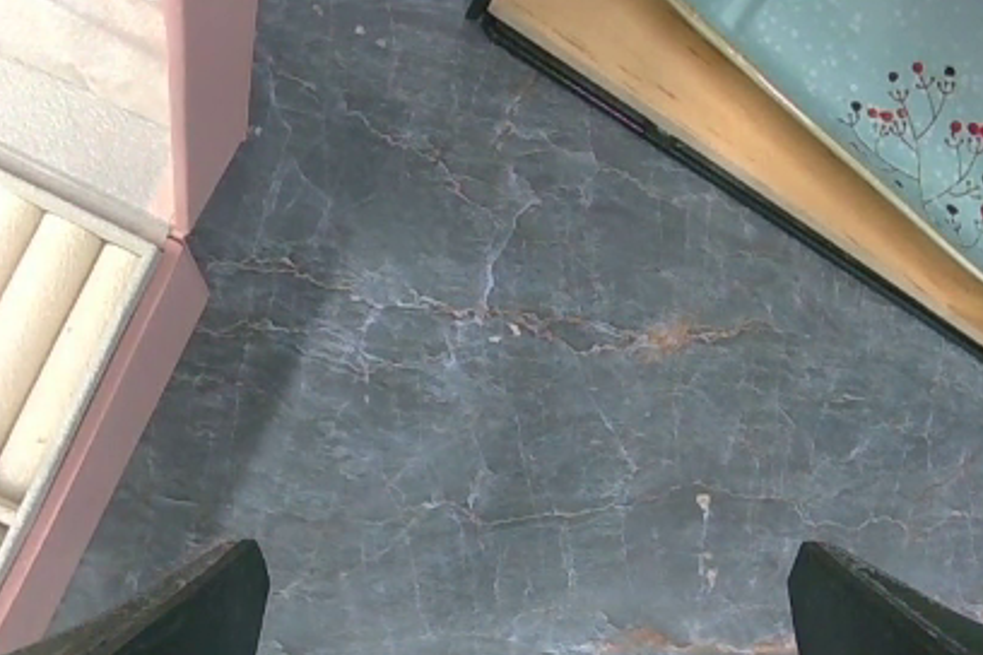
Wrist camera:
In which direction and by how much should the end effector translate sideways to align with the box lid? Left 8.7 cm.
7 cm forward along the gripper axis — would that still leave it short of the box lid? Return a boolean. True
